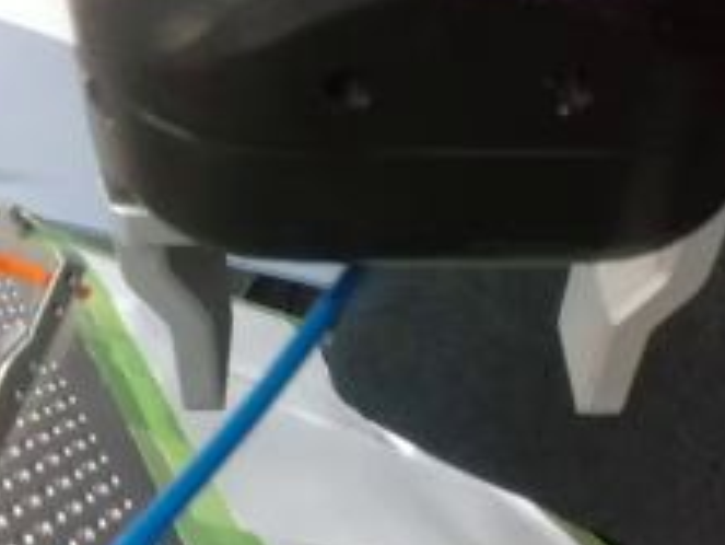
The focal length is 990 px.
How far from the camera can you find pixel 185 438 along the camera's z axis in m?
0.57

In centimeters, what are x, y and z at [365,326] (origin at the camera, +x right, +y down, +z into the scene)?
(0.3, 5.0, 92.2)

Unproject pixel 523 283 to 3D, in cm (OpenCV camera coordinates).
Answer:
(13.5, 1.0, 84.3)

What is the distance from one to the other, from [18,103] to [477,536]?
560 mm

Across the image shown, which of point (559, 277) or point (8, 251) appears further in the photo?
point (559, 277)

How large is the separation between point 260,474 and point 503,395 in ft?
1.04

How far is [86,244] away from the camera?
0.87m

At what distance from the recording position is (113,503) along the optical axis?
0.46 meters

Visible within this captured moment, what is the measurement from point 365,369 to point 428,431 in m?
0.09

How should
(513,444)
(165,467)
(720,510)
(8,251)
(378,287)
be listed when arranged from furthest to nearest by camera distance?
(378,287)
(513,444)
(720,510)
(8,251)
(165,467)

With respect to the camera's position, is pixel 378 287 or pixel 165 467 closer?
pixel 165 467

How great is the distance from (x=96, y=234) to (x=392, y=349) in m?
0.29

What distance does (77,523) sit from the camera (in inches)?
16.84

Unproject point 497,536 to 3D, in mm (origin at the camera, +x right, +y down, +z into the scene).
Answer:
(97, 191, 716)

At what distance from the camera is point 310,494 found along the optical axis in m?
0.60

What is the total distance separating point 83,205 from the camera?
922 millimetres

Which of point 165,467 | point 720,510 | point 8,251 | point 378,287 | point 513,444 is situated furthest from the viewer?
point 378,287

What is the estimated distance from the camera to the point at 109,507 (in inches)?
17.89

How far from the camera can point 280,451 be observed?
25.33 inches

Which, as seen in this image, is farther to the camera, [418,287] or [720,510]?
[418,287]

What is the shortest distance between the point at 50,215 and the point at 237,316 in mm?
190

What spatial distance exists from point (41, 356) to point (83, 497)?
0.28m

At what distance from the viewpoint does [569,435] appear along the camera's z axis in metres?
0.83
